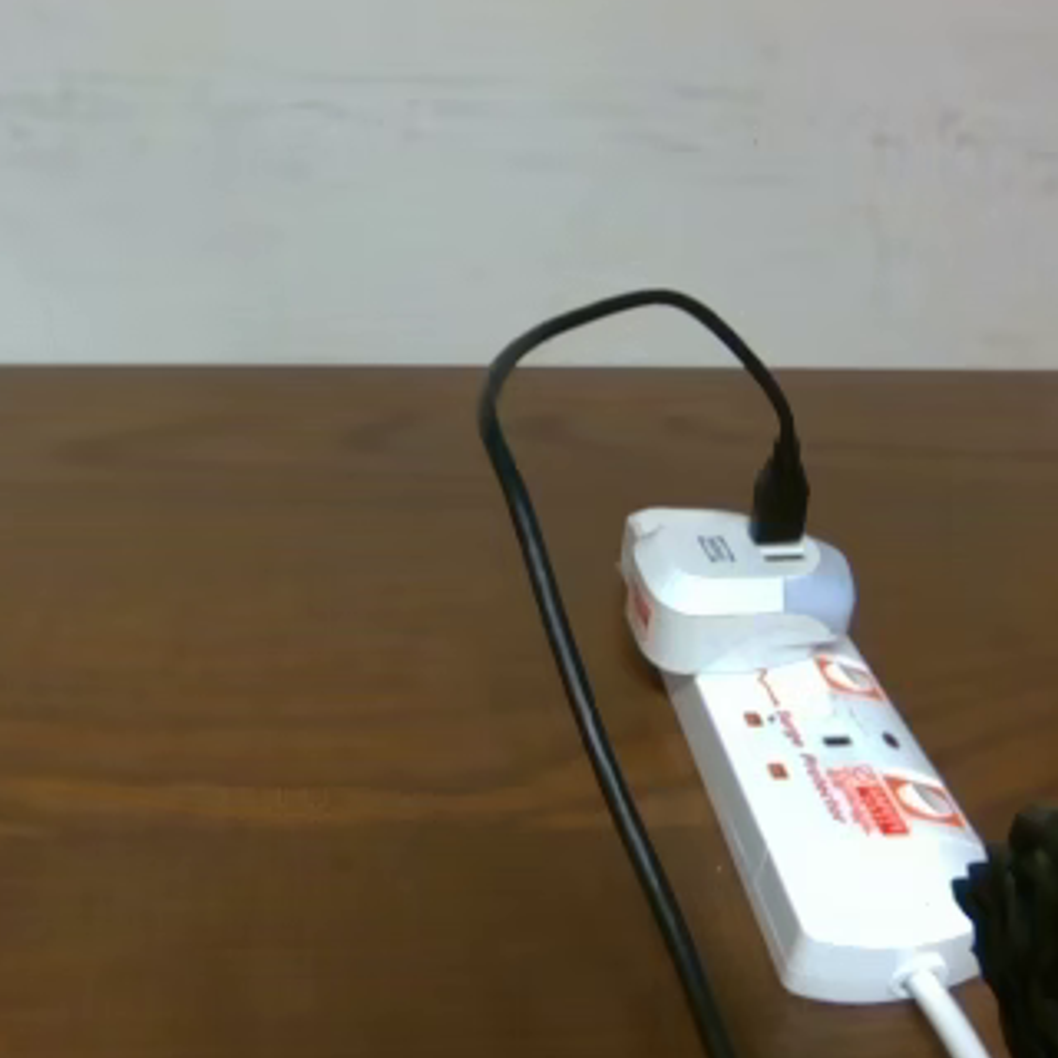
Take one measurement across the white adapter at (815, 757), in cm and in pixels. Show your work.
Physical size: about 15.1 cm
Opposite edges: (710, 512), (908, 974)
Size in pixels = sqrt((908 - 710)^2 + (974 - 512)^2) = 503 px
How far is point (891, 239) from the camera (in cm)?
60.2
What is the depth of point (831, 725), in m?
0.328
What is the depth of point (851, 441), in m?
0.554
